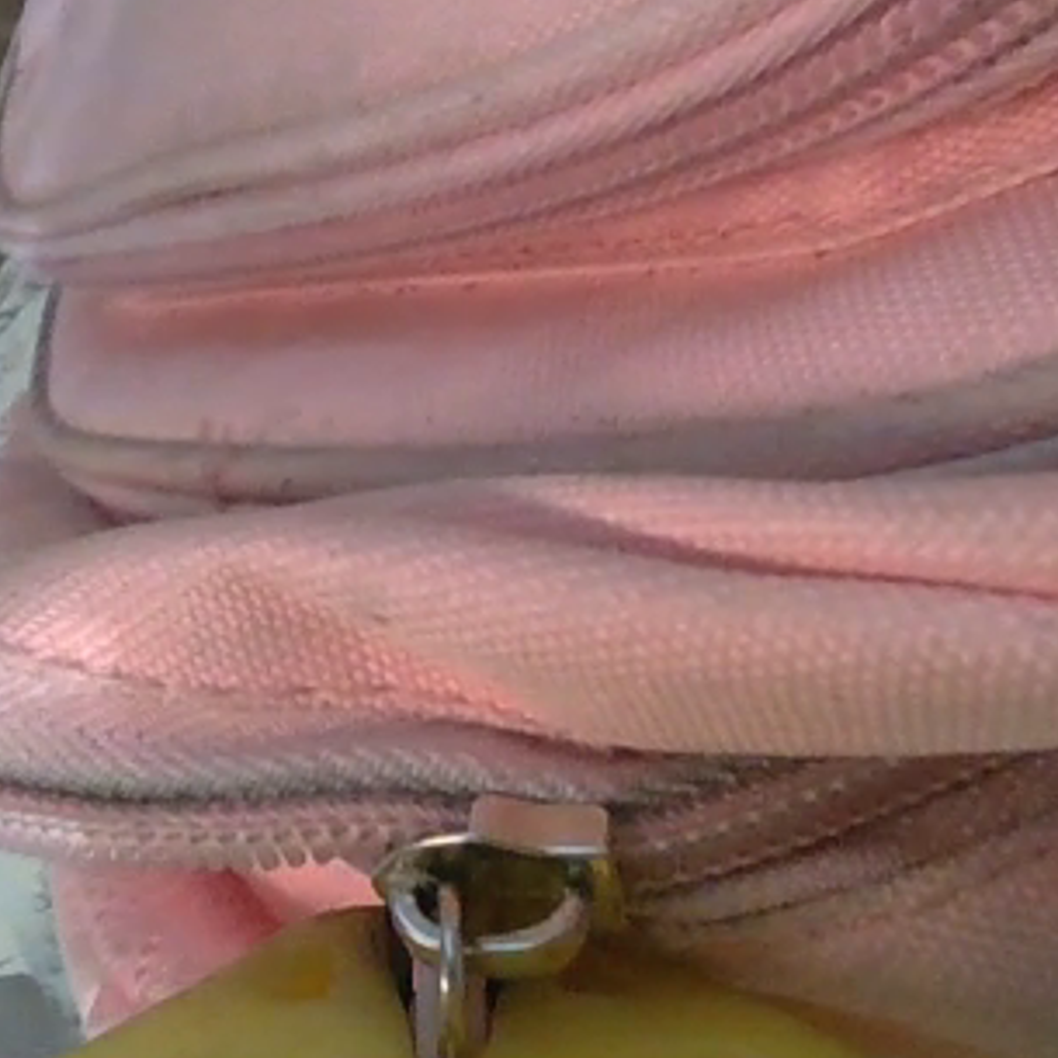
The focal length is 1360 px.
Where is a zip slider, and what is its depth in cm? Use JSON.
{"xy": [494, 903], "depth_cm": 7.3}
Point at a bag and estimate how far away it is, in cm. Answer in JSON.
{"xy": [771, 209], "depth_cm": 9.1}
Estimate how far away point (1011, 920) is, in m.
0.079
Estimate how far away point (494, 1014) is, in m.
0.075
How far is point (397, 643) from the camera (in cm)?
7.4
